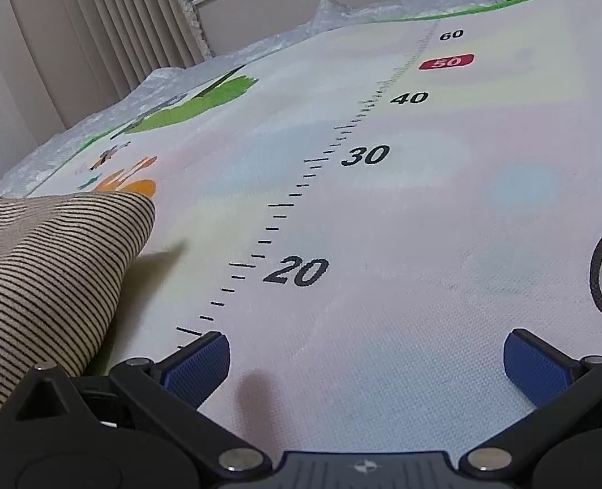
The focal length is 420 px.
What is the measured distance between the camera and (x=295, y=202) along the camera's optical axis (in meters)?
0.257

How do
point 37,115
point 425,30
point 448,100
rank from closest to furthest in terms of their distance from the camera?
point 448,100 < point 425,30 < point 37,115

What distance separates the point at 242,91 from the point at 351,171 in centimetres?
36.2

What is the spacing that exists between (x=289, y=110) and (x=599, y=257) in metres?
0.332

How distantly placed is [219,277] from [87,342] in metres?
0.083

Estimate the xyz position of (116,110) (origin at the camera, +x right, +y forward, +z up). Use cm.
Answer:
(-56.6, 113.7, 39.1)

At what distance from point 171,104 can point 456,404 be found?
2.464ft

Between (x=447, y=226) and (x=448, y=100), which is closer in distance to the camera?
(x=447, y=226)

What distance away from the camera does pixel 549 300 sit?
0.136m

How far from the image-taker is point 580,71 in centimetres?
25.4

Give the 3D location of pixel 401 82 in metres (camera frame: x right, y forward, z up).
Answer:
(0.090, 0.359, 0.149)

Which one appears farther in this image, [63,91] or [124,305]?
[63,91]

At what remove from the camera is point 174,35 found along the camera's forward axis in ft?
6.406

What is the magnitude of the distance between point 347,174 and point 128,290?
0.524 feet

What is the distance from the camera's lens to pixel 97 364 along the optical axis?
0.688ft

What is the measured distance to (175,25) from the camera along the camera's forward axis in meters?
1.918

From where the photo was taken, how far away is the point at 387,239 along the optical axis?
7.84 inches

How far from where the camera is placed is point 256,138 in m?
0.374

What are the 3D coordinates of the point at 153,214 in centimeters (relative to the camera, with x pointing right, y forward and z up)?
(-9.7, 26.4, 1.9)

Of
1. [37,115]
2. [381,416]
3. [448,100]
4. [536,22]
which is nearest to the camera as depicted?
[381,416]

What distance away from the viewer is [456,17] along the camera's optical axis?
500 millimetres

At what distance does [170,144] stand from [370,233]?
348 mm

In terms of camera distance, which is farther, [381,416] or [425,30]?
[425,30]
